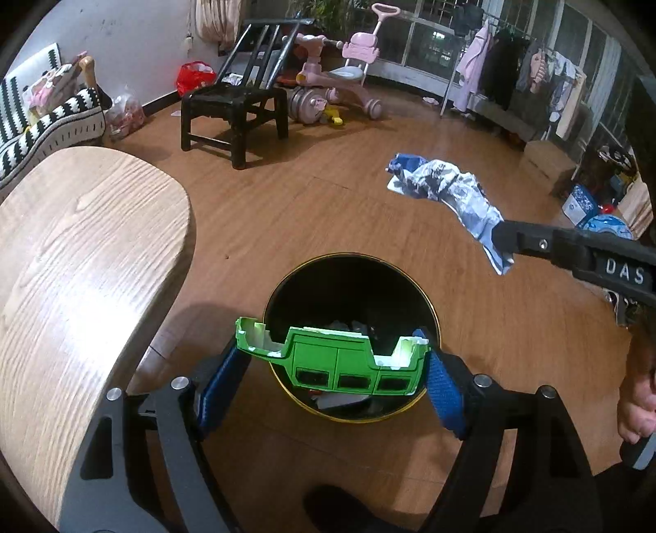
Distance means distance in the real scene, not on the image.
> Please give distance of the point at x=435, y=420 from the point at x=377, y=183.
About 0.864 m
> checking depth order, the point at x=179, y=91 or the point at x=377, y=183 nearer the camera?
The point at x=377, y=183
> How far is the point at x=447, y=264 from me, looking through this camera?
About 0.773 m
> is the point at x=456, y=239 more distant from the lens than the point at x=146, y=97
No
